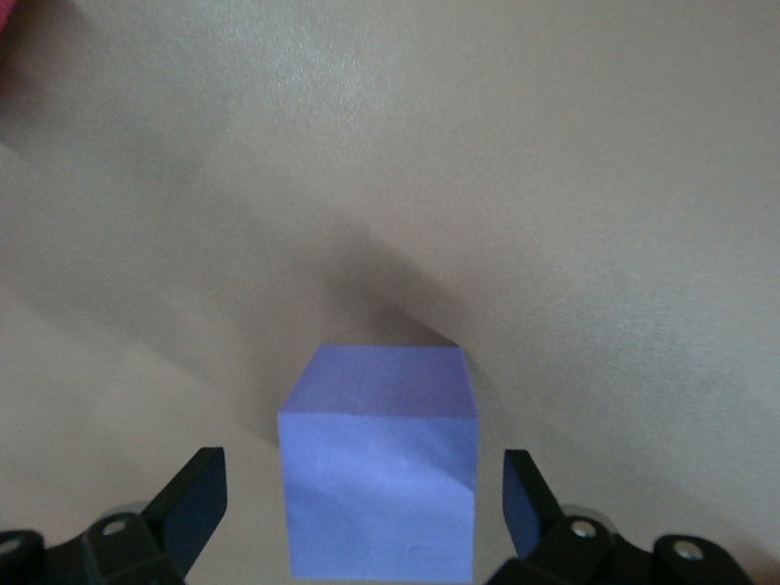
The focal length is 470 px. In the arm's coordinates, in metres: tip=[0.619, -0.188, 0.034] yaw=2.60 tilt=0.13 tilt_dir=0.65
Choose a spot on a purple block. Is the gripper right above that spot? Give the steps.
Purple block: at (380, 432)
Where the gripper would land: (364, 476)
Error right in the picture ≈ 0.008 m
Error up in the picture ≈ 0.027 m
Picture right, in the arm's axes = (cos(yaw), sin(yaw)) = (cos(2.60), sin(2.60)) = (-0.857, 0.516)
Picture up, in the arm's axes = (-sin(yaw), cos(yaw)) = (-0.516, -0.857)
Move = error right · picture right + error up · picture up = 0.008 · (-0.857, 0.516) + 0.027 · (-0.516, -0.857) = (-0.021, -0.019) m
Target = tip + move = (0.619, -0.188) + (-0.021, -0.019) = (0.598, -0.207) m
Distance to move = √((-0.021)² + (-0.019)²) = 0.028 m
Lined up (within 0.02 m)? 0.028 ≥ 0.02, so no
